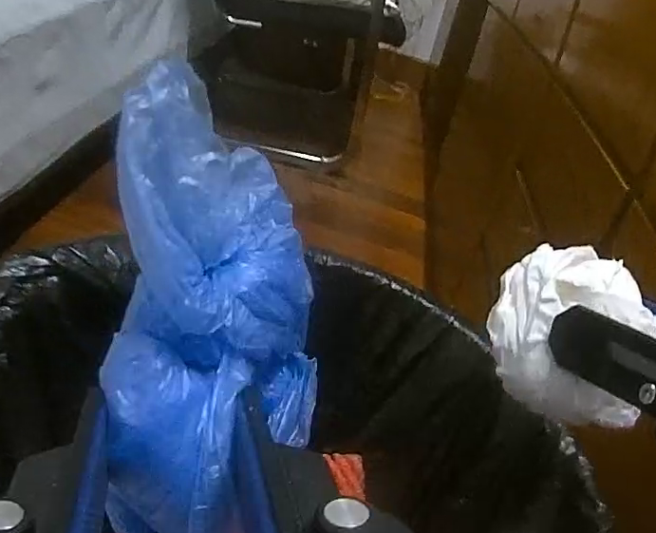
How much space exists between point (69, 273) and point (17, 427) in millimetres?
82

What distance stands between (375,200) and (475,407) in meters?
1.23

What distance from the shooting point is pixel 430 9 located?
2.15m

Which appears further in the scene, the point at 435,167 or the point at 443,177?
the point at 435,167

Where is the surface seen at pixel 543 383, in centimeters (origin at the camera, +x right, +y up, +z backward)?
(6.8, -3.5, -16.8)

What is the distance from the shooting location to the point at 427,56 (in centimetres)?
229.9

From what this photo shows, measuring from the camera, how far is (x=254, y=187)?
14.7 centimetres

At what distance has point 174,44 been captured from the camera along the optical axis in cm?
144.8

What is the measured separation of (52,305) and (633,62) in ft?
1.97

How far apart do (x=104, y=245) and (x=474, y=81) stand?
4.173 feet

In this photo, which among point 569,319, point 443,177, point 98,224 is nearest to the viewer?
point 569,319

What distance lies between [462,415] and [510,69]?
89.8 cm

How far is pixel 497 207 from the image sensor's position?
0.94 metres

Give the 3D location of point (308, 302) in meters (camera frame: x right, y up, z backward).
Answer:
(-0.005, -0.009, -0.148)

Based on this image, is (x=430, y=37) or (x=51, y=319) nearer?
(x=51, y=319)

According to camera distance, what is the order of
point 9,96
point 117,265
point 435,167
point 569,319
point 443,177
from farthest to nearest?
1. point 435,167
2. point 443,177
3. point 9,96
4. point 117,265
5. point 569,319

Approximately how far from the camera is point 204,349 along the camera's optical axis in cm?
11.6

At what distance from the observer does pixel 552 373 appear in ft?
0.55

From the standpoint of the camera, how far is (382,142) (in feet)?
6.13

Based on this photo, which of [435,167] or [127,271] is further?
[435,167]

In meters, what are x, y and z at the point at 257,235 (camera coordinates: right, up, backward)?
(-0.017, 0.007, -0.139)

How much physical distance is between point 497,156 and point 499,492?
0.80 m

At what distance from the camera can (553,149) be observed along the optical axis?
74.0 cm
